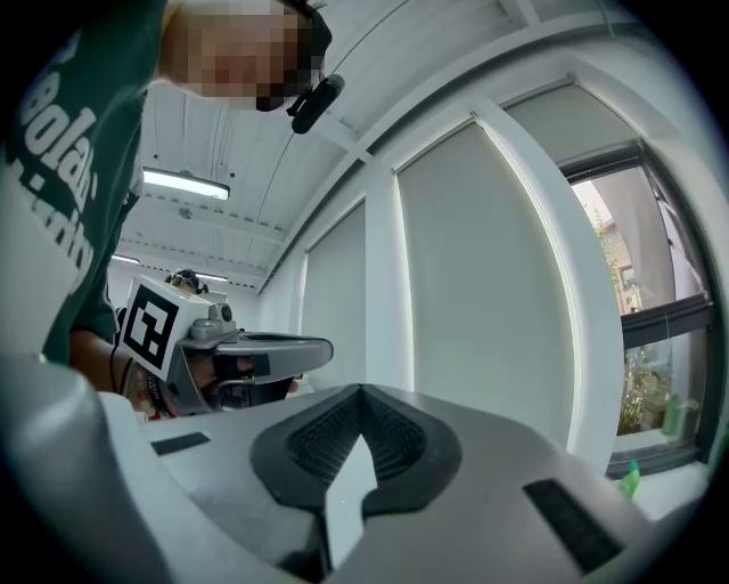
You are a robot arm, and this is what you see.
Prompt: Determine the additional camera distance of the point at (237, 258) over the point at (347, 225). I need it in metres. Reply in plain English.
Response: The point at (237, 258) sits 1.33 m further back.

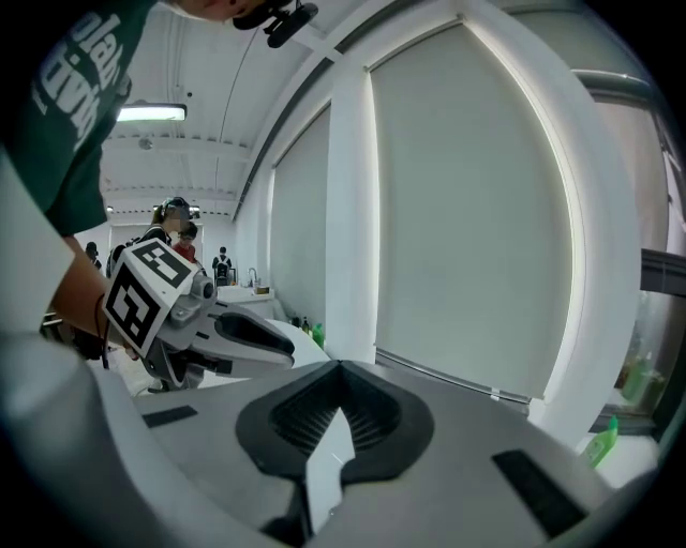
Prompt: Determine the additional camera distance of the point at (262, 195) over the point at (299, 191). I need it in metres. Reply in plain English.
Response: The point at (262, 195) sits 0.51 m further back.

